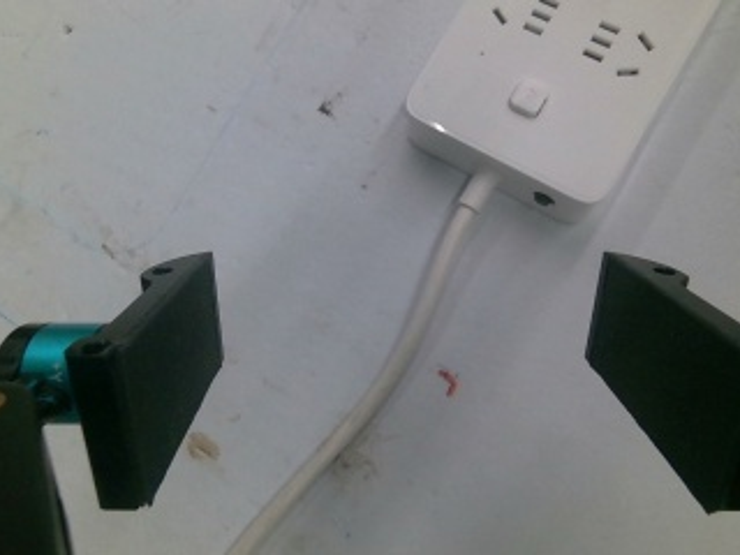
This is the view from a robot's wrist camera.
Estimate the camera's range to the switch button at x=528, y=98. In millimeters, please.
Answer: 193 millimeters.
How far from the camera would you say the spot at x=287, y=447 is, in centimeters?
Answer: 21.6 centimeters.
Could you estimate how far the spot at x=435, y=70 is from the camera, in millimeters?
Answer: 201 millimeters.
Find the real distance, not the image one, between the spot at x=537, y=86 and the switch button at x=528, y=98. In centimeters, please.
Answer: 0.6 centimeters.
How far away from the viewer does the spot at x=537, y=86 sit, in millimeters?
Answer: 193 millimeters.
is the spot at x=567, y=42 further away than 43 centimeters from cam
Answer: No.
